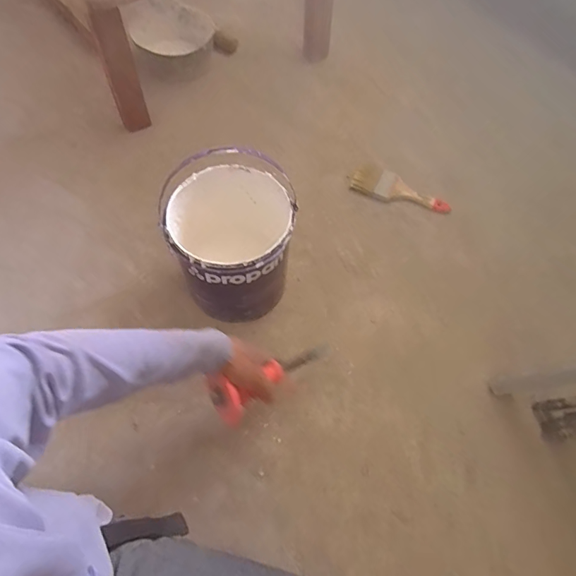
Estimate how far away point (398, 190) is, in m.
0.852
